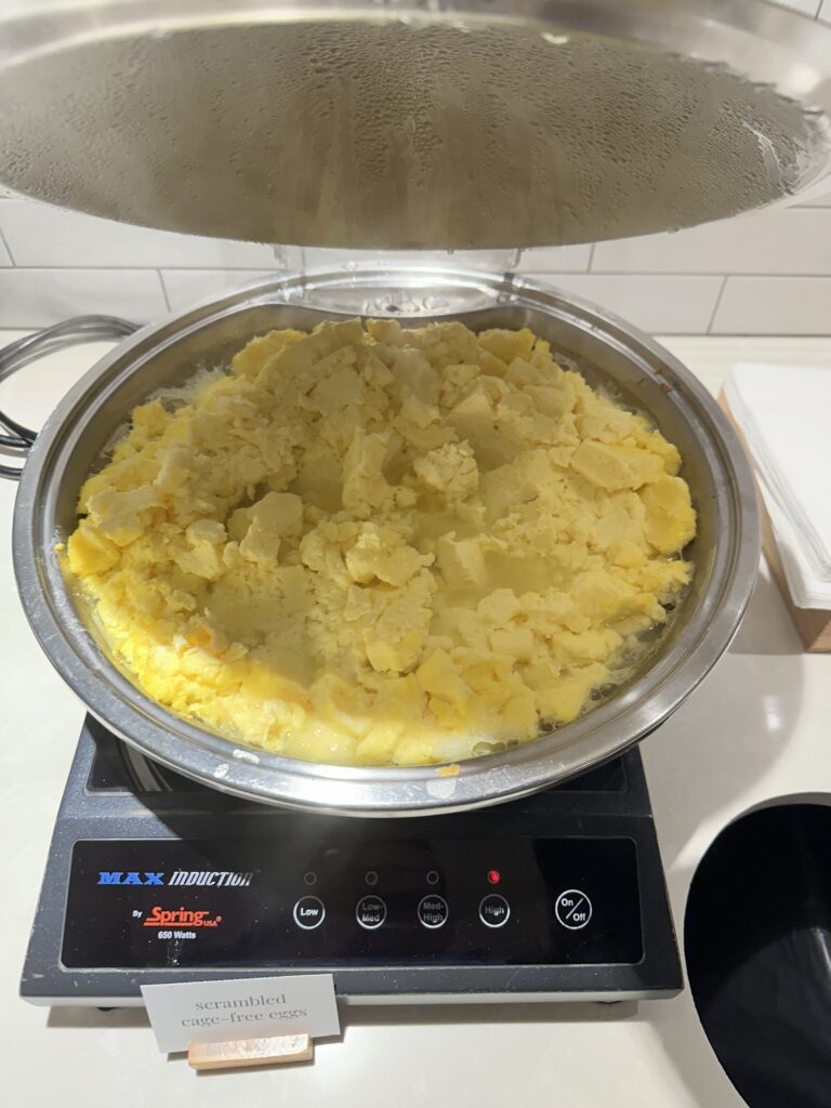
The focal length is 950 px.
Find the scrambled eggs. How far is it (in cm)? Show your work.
Position in the image: (381, 542)
Edge pixels: (66, 555), (691, 528)
Size in pixels = √((691 - 66)² + (555 - 528)²) = 626 px
True size ≈ 34.3 cm
Depth = focal length × true size / size in pixels = 950 × 34.3 / 626 = 52.1 cm
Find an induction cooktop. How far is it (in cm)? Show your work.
Position in the image: (350, 891)
Edge pixels: (43, 882), (663, 900)
Size in pixels = √((663 - 43)² + (900 - 882)²) = 620 px
True size ≈ 29.9 cm
Depth = focal length × true size / size in pixels = 950 × 29.9 / 620 = 45.8 cm
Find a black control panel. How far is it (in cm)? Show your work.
Position in the image: (354, 902)
Edge pixels: (70, 902), (637, 902)
Size in pixels = 637 - 70 = 567 px
True size ≈ 27.2 cm
Depth = focal length × true size / size in pixels = 950 × 27.2 / 567 = 45.6 cm
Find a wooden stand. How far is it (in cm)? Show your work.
Position in the image: (250, 1053)
Edge pixels: (187, 1057), (314, 1047)
Size in pixels = √((314 - 187)² + (1057 - 1047)²) = 127 px
True size ≈ 6.1 cm
Depth = focal length × true size / size in pixels = 950 × 6.1 / 127 = 45.6 cm
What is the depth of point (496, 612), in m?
0.497
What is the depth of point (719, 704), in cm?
57.8
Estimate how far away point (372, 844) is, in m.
0.464
